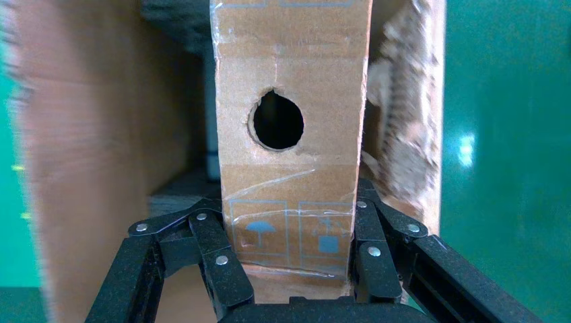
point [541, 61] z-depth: 395 mm.
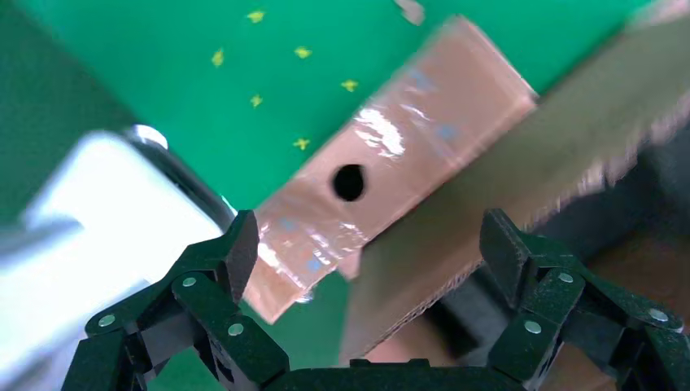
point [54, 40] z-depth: 439 mm.
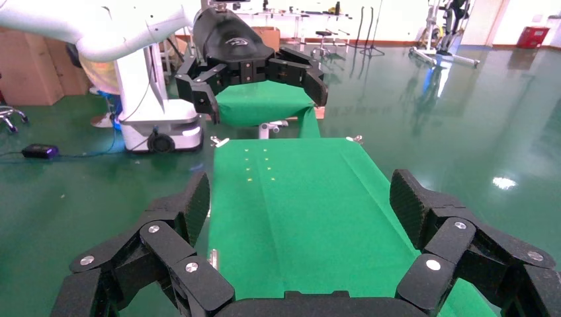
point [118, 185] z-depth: 1692 mm.
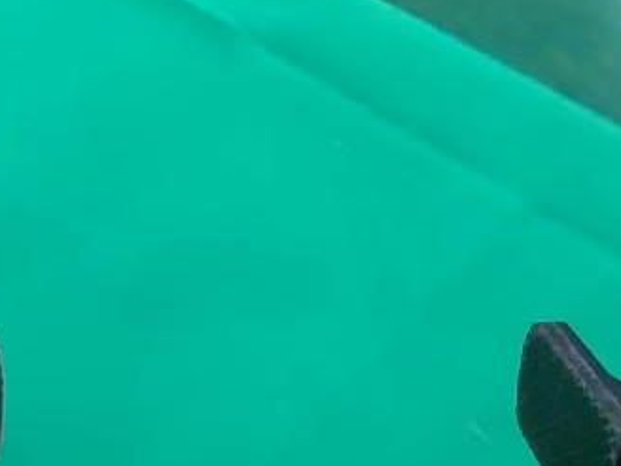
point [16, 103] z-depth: 661 mm.
